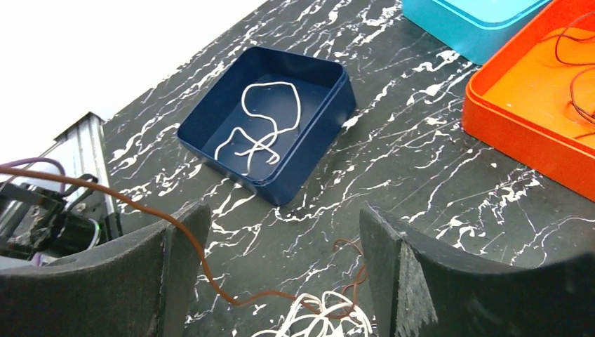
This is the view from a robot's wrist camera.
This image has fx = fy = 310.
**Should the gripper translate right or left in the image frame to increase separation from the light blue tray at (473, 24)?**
Left.

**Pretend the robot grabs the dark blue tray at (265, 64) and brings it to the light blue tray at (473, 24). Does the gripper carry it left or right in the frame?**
Right.

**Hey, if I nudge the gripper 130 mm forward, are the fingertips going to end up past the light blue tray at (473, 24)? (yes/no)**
No.

